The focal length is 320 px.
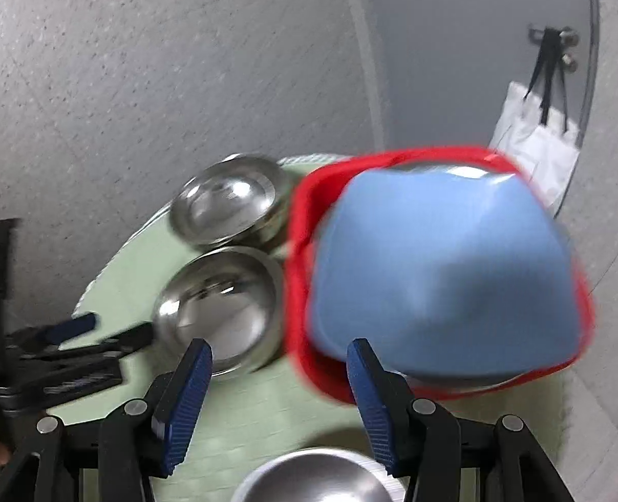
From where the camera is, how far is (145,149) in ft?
3.053

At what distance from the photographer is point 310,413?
23.7 cm

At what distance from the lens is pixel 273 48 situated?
0.944 meters

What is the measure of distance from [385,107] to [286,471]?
4.697ft

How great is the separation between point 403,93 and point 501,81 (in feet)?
1.618

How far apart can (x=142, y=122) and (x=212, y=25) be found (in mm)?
393

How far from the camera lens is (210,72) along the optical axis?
0.891 meters

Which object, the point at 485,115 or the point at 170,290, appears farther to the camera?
the point at 485,115

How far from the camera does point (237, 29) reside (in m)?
0.837

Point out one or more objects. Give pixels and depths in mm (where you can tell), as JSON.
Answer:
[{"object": "red basket", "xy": [304, 256], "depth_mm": 240}, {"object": "blue plate", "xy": [436, 269]}, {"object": "white bag", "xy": [534, 141], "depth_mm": 609}]

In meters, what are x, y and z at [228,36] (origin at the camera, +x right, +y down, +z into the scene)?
(-0.242, -0.704, 0.837)

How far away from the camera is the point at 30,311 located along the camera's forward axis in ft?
3.226

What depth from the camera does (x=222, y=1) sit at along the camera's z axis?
0.748 metres

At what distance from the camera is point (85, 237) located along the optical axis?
38.71 inches

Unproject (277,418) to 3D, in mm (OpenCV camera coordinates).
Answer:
(-24, 140, 238)

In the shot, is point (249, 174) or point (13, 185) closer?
point (249, 174)

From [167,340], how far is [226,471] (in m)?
0.135

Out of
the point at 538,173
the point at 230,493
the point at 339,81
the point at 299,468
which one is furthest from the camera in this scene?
the point at 339,81
